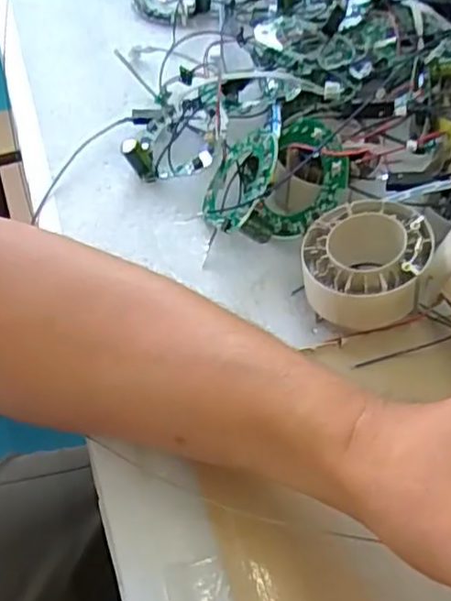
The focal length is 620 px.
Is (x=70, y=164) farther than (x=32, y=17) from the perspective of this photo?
No

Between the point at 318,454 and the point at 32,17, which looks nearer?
the point at 318,454

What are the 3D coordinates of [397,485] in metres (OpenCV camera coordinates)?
(0.055, 0.060, 0.196)

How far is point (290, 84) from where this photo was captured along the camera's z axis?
0.440 meters

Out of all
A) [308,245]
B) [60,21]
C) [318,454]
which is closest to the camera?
[318,454]

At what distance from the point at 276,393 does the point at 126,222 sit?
20.8cm

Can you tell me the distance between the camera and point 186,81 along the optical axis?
0.471 m

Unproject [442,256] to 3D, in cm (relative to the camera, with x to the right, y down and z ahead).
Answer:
(11.1, -1.9, 34.5)

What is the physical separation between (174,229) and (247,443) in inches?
7.58

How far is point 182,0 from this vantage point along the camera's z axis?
1.824 ft

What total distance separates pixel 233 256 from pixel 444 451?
224 mm

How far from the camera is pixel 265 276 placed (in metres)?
0.390

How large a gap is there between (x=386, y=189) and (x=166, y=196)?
0.452ft

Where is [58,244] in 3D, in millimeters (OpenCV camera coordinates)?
(-81, -25, 308)

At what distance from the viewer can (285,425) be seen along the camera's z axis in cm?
23.2

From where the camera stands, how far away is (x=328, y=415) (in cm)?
22.7

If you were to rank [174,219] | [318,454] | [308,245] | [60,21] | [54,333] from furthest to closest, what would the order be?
[60,21], [174,219], [308,245], [54,333], [318,454]

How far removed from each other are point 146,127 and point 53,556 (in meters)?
0.309

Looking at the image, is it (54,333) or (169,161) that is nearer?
(54,333)

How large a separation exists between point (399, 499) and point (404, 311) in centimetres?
16.7

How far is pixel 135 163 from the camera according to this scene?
0.438m

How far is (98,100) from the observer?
0.490 metres

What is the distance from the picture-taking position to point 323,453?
22.5 centimetres
